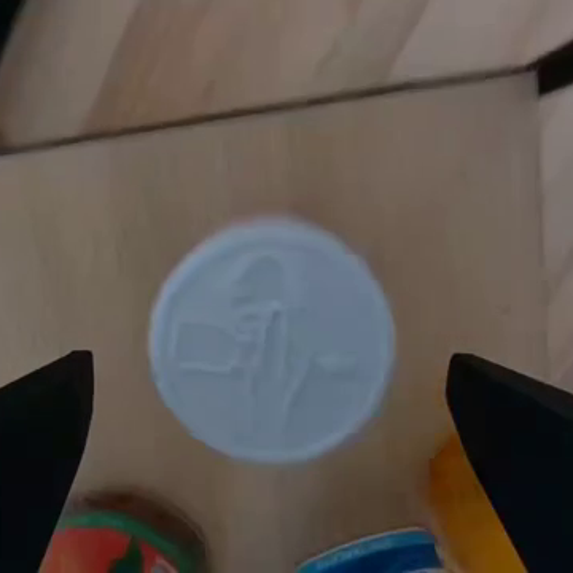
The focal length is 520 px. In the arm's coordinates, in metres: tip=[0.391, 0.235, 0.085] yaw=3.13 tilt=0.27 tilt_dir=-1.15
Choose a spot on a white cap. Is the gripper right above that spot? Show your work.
White cap: pixel (271, 323)
Where the gripper would land: (282, 380)
Error right in the picture ≈ 0.000 m
Error up in the picture ≈ 0.017 m
Picture right, in the arm's axes = (cos(yaw), sin(yaw)) = (cos(3.13), sin(3.13)) = (-1.000, 0.012)
Picture up, in the arm's axes = (-sin(yaw), cos(yaw)) = (-0.012, -1.000)
Move = error right * picture right + error up * picture up = 0.000 * (-1.000, 0.012) + 0.017 * (-0.012, -1.000) = (0.000, -0.017) m
Target = tip + move = (0.391, 0.235) + (0.000, -0.017) = (0.391, 0.218) m
Distance to move = sqrt(0.000^2 + (-0.017)^2) = 0.017 m
Lined up (within 0.02 m)? 0.017 < 0.02, so yes
